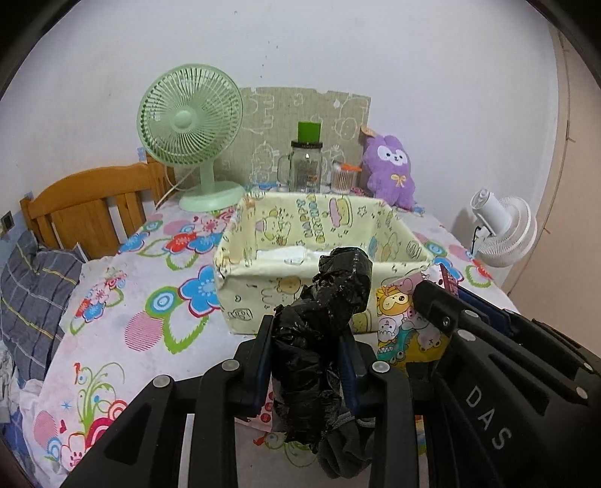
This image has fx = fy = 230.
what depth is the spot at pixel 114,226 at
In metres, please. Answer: Roughly 0.638 m
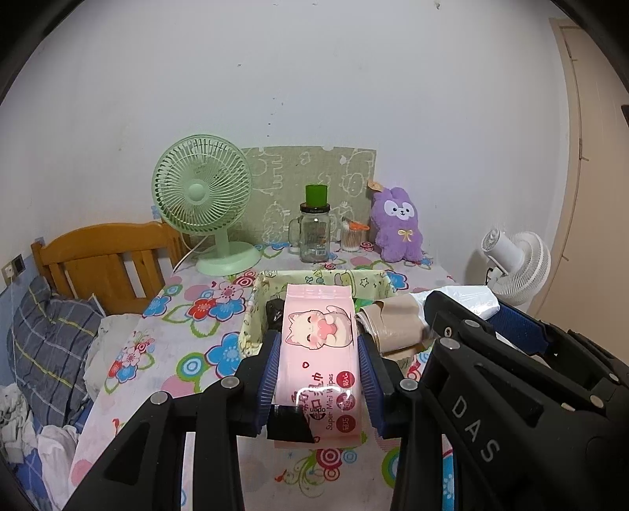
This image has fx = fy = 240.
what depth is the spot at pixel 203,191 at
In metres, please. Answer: Roughly 0.409 m
